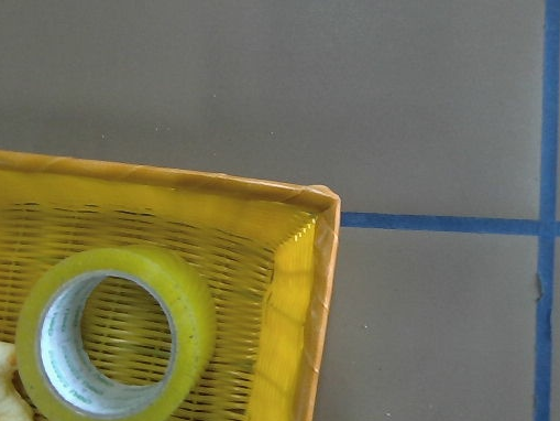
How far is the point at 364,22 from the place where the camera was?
33.8 centimetres

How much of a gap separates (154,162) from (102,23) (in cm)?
10.6

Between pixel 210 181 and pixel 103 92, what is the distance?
13.3 centimetres

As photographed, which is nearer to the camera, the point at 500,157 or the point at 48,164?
the point at 48,164

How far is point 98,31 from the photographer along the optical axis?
358mm

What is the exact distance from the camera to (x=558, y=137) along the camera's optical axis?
1.061ft

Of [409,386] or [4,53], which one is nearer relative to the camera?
[409,386]

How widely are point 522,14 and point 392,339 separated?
0.230 m

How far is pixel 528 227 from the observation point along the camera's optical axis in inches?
12.79

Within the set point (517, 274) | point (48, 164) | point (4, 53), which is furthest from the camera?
point (4, 53)

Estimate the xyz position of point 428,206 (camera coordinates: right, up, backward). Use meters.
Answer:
(0.098, 0.003, -0.332)

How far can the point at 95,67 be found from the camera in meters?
0.358

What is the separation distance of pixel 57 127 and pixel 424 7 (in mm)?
265

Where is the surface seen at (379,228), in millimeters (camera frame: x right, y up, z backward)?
(65, -12, -335)

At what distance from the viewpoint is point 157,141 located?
0.353m

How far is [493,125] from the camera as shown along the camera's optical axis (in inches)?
12.91

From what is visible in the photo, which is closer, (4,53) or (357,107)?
(357,107)

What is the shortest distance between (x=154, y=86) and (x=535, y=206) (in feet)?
0.877

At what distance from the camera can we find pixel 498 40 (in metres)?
0.328

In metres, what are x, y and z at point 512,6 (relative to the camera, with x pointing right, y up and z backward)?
(0.153, 0.135, -0.327)

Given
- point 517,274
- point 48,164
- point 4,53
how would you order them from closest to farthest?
point 48,164 < point 517,274 < point 4,53

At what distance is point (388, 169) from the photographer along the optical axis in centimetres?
33.5

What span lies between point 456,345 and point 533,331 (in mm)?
50
